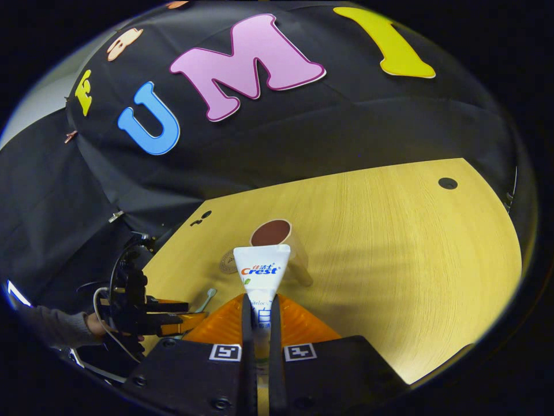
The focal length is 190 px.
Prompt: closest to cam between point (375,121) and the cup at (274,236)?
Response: The cup at (274,236)

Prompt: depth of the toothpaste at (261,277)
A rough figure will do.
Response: 14 cm

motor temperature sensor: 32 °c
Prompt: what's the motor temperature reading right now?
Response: the motor temperature is 32 °c.

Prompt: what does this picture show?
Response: a fisheye view of a gripper holding a crest tube near a cup on a table, in front of a black backdrop with colorful letters.

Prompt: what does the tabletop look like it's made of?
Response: light wood or wood laminate

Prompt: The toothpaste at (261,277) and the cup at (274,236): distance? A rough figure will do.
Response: 16 cm

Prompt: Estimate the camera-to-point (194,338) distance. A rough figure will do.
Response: 7 cm

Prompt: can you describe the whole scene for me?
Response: a gripper is holding a white crest tube over a light wood-look table, with a cup just behind it. black fabric hangs in the background with big colorful letters on it. at the left, someone's hand is on another black device.

